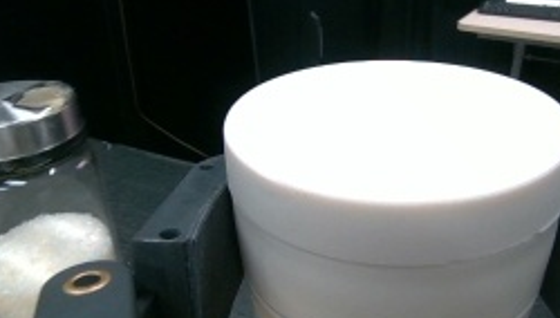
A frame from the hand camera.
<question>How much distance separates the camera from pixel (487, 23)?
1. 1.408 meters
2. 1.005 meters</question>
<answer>1</answer>
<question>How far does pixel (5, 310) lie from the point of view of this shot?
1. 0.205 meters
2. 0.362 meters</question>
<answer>1</answer>
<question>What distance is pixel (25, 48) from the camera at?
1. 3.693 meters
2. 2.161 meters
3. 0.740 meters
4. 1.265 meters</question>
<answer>4</answer>
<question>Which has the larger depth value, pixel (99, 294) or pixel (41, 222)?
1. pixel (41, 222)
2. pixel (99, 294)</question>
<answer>1</answer>
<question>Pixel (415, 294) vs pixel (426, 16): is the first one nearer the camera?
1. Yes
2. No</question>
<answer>1</answer>
